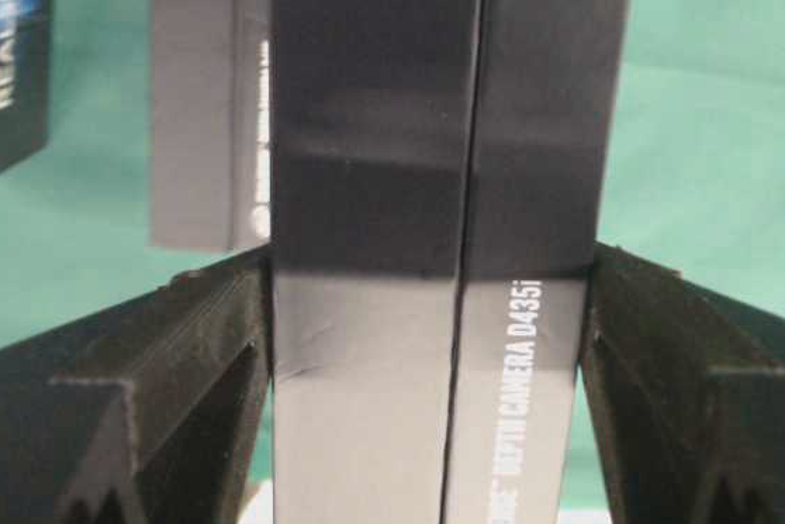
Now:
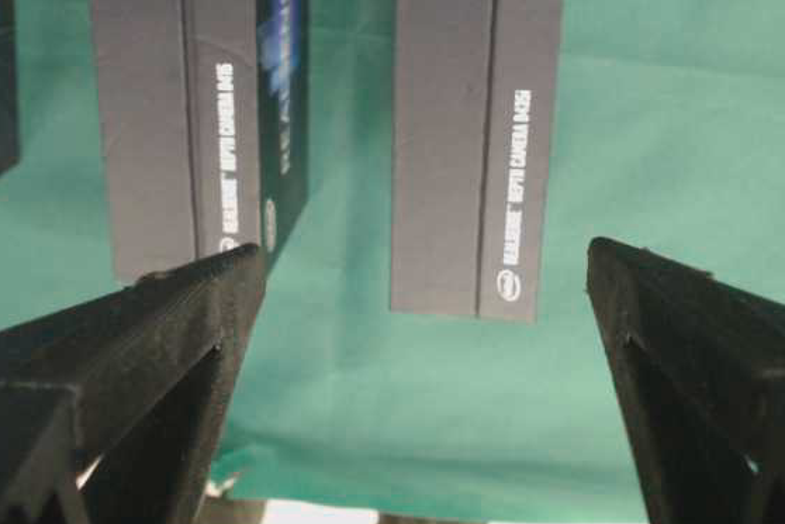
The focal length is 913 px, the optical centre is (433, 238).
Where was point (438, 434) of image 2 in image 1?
hidden
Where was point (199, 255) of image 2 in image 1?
[233, 224]
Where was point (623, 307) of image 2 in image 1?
on the gripper
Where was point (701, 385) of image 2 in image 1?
on the gripper
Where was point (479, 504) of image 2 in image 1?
hidden
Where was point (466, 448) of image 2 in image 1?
hidden
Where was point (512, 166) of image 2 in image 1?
hidden
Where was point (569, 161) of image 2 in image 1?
hidden
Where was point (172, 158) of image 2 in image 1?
[214, 130]
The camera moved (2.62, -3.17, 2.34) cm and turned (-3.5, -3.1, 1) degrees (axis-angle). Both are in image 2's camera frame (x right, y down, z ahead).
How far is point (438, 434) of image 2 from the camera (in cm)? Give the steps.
Same point in image 1: hidden, so can't triangulate
Depth ~ 45.3 cm
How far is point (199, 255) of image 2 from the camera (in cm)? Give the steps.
Same point in image 1: (233, 224)
Lens distortion: small
Without the rotation = (233, 224) rotated by (3.5, 3.1, -1) degrees = (283, 172)
Shift in x = 283 - 199 = 84 px
Pixels from centre = 283 - 433 = -150 px
Depth = (focal length * move right - pixels from centre * move ahead) / shift = (913 * 2.62 - (-150) * 2.34) / 84 = (2392.06 - (-351)) / 84 = 2743.06 / 84 = 32.7 cm
